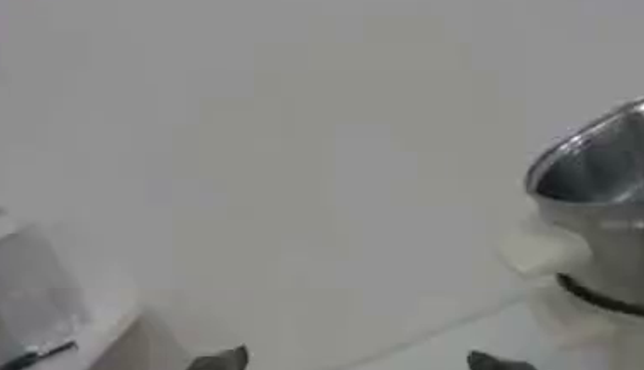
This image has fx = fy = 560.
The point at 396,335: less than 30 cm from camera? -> No.
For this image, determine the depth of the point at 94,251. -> Approx. 79.5 cm.
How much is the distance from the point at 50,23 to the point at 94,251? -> Approx. 30.7 cm.
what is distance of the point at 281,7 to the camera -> Approx. 70.0 cm.
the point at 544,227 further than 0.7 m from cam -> No.
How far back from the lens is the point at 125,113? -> Approx. 75.0 cm.
